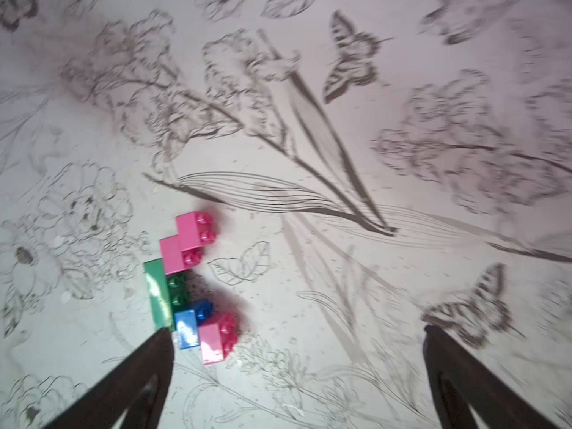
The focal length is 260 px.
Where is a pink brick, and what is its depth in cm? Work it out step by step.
Pixel: (217, 330)
Endpoints: (199, 340), (237, 335)
Size in the image = √((237 − 199)² + (340 − 335)²) = 38 px
Real size ≈ 3.5 cm
Distance from the camera = focal length × real size ÷ size in the image = 260 × 3.5 ÷ 38 = 23.9 cm
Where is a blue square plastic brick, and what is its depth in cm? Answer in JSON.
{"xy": [186, 323], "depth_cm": 23.1}
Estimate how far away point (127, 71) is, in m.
0.295
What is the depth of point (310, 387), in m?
0.249
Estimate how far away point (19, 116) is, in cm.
30.0
